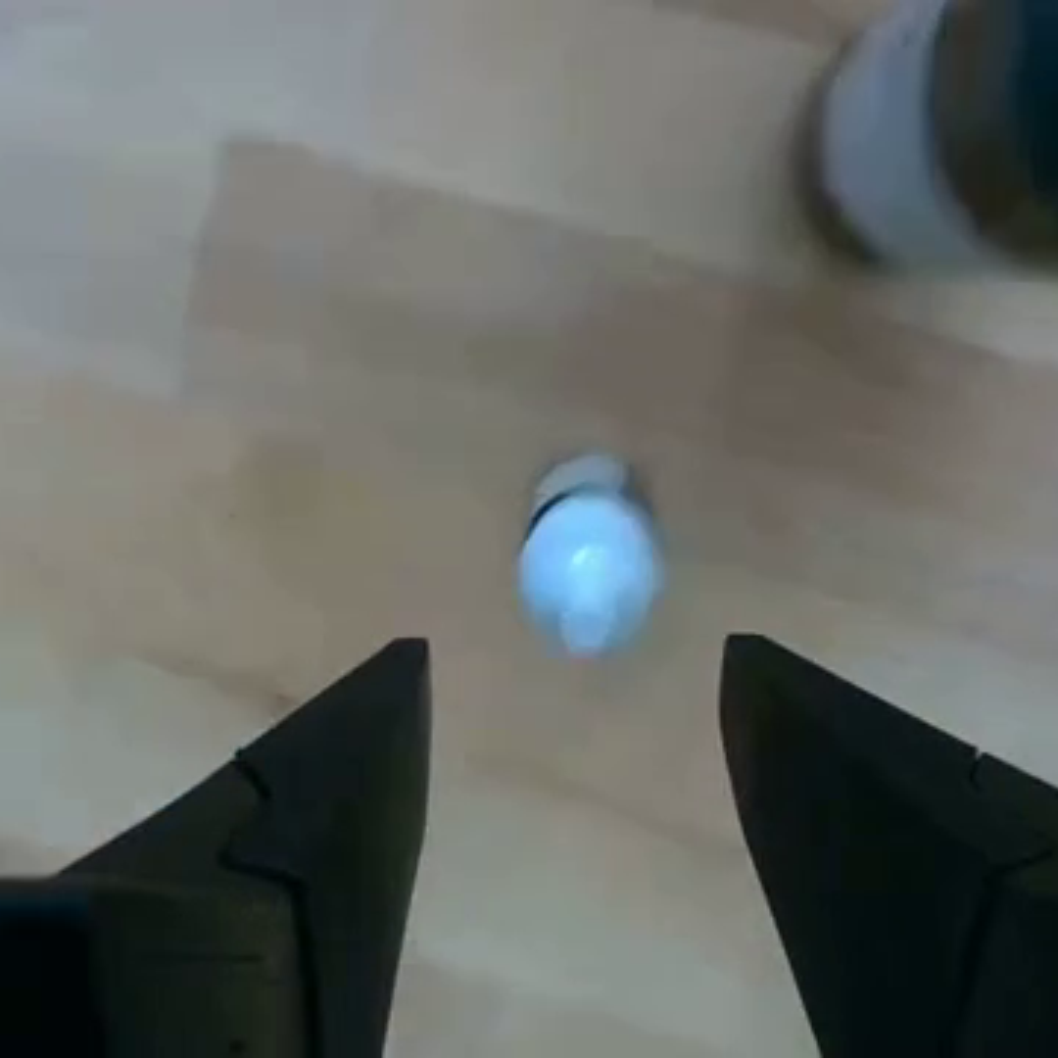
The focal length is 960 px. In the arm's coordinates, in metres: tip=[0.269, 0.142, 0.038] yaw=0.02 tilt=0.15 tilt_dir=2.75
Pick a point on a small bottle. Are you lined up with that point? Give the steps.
Small bottle: at (592, 556)
Where the gripper would land: (604, 663)
Error right in the image ≈ -0.002 m
Error up in the image ≈ 0.013 m
Image right, in the arm's axes = (cos(yaw), sin(yaw)) = (cos(0.02), sin(0.02)) = (1.000, 0.020)
Image up, in the arm's axes = (-sin(yaw), cos(yaw)) = (-0.020, 1.000)
Move = error right × image right + error up × image up = -0.002 × (1.000, 0.020) + 0.013 × (-0.020, 1.000) = (-0.002, 0.013) m
Goal = tip + move = (0.269, 0.142) + (-0.002, 0.013) = (0.267, 0.155) m
Length of the move = √((-0.002)² + 0.013²) = 0.013 m
Lined up (within 0.02 m)? 0.013 < 0.02, so yes
